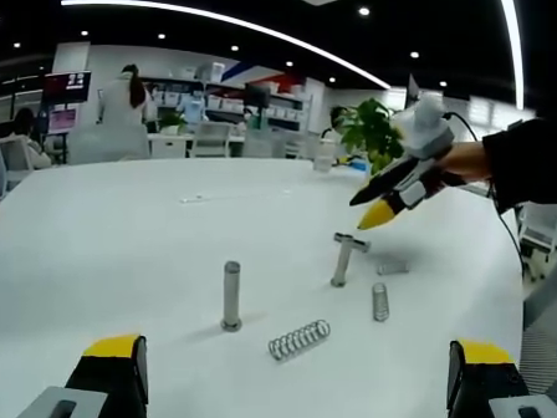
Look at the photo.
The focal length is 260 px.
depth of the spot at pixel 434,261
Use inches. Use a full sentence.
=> The scene depth at the spot at pixel 434,261 is 14.0 inches.
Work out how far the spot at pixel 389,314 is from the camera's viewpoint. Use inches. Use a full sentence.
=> The estimated depth of the spot at pixel 389,314 from the camera is 9.1 inches.
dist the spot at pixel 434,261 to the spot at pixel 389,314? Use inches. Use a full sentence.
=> A string stretched from the spot at pixel 434,261 to the spot at pixel 389,314 would measure 7.4 inches.
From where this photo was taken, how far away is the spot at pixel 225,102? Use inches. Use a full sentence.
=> From where the picture was taken, the spot at pixel 225,102 is about 212.1 inches away.
